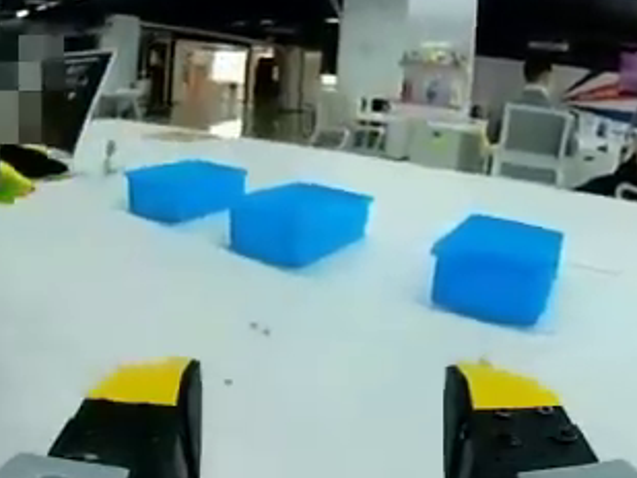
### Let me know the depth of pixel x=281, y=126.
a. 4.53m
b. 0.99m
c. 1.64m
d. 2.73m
a

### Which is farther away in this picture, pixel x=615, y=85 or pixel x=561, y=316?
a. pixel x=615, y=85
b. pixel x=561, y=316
a

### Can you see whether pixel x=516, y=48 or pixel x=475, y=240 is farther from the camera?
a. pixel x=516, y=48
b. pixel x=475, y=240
a

